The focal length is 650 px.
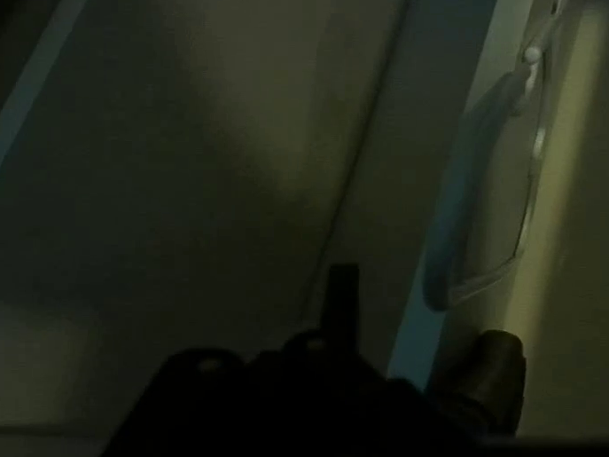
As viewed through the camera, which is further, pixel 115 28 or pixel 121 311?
pixel 121 311

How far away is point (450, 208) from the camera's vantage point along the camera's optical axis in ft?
0.704

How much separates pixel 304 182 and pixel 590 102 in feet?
0.974

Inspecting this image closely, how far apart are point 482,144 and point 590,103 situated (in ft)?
1.506

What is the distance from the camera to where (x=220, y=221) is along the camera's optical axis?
1.474ft

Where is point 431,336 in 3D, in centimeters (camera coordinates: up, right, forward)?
(-3.5, 4.1, 20.6)

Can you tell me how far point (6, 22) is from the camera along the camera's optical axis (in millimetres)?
273

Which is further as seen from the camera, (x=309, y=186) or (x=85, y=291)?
(x=309, y=186)

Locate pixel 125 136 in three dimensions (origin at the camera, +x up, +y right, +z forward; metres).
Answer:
(0.047, -0.089, 0.339)

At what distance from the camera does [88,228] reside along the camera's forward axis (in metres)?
0.332

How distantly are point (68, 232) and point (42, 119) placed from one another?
58 millimetres

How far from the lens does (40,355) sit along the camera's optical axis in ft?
1.058

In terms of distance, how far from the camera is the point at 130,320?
0.382 metres

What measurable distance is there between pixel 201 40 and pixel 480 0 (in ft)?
1.410

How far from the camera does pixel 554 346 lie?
21.93 inches

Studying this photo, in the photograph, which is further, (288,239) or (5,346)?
(288,239)

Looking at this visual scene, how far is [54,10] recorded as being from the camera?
292 mm

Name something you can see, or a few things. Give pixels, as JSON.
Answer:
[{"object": "rounded stub", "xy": [493, 374]}]
